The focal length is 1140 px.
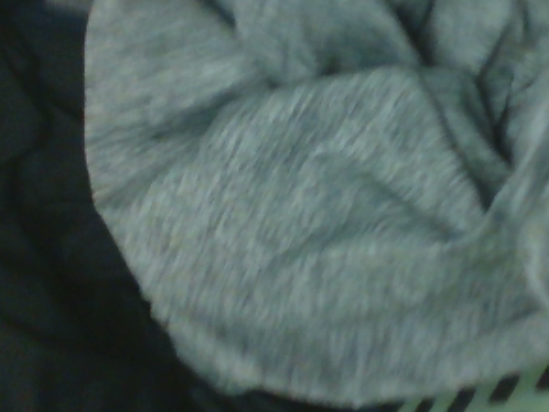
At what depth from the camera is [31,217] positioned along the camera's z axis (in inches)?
26.80

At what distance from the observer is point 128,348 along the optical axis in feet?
2.242

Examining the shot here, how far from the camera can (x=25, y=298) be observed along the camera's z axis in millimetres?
644

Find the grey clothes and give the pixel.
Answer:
[365, 132]

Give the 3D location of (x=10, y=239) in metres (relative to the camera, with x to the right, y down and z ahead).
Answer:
(-0.144, 0.017, 0.658)

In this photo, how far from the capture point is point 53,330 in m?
0.646

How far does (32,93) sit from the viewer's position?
68.3cm

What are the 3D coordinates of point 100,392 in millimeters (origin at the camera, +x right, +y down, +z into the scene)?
(-94, 101, 657)

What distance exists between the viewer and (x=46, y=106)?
2.256ft

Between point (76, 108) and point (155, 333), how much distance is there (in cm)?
14.0

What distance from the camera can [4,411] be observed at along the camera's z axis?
64.2cm

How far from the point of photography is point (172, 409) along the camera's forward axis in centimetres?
67.9
